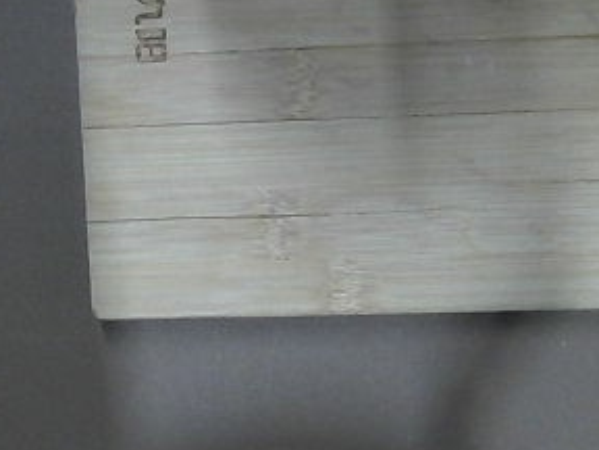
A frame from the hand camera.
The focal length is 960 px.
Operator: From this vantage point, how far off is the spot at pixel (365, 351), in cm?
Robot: 34 centimeters.
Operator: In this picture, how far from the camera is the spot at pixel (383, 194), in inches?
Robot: Its depth is about 12 inches.
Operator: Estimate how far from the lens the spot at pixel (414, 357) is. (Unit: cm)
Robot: The spot at pixel (414, 357) sits about 34 centimeters away.
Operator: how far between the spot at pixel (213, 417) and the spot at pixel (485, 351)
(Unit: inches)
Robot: About 4 inches apart.
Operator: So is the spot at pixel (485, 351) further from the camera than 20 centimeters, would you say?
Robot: Yes.
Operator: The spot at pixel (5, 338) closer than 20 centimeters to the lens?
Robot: No.
